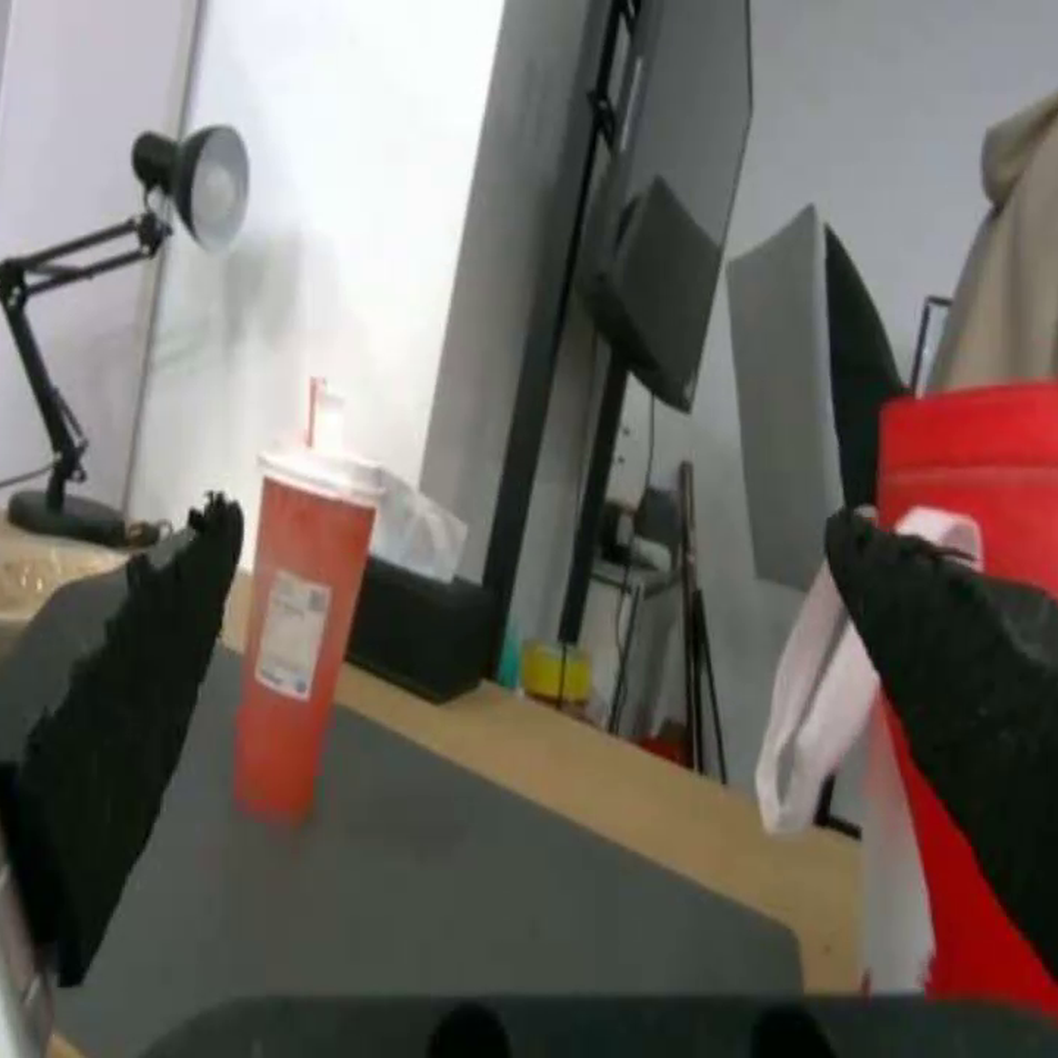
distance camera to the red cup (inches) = 17.9
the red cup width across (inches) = 2.5
